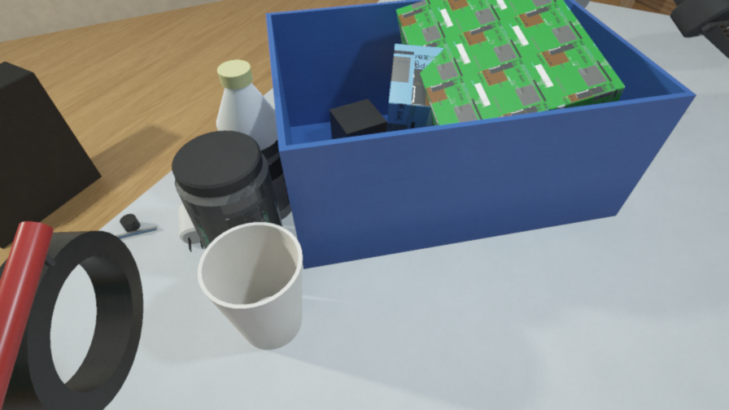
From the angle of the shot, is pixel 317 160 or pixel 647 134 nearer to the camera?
pixel 317 160

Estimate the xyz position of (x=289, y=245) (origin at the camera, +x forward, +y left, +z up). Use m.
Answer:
(0.372, 0.067, -0.036)

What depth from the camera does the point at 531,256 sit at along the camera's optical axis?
0.472 m

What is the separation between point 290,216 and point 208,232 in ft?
0.457

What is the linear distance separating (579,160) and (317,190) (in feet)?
0.862

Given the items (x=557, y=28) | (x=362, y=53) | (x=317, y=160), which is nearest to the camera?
(x=317, y=160)

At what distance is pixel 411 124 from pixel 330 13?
181mm

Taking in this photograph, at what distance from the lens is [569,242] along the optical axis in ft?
1.592

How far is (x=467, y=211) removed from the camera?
44.5 centimetres

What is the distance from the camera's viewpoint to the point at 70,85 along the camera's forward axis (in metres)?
2.248

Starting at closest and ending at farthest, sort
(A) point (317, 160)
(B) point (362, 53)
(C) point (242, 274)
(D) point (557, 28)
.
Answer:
(A) point (317, 160)
(C) point (242, 274)
(D) point (557, 28)
(B) point (362, 53)

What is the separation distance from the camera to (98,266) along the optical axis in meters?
0.269

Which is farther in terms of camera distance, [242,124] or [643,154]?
[643,154]

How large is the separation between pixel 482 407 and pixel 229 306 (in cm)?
23.3

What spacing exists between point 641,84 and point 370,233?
0.322 meters

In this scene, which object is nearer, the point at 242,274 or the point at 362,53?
the point at 242,274

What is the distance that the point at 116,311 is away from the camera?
282 mm

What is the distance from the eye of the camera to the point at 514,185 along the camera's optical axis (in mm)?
429

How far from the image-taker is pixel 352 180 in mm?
378

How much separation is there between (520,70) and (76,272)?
1.693 ft

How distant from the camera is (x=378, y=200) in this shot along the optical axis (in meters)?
0.405

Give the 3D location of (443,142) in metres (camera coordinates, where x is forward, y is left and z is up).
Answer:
(0.366, -0.068, 0.054)

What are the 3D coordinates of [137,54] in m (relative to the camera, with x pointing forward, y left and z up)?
(2.471, 1.331, 0.887)
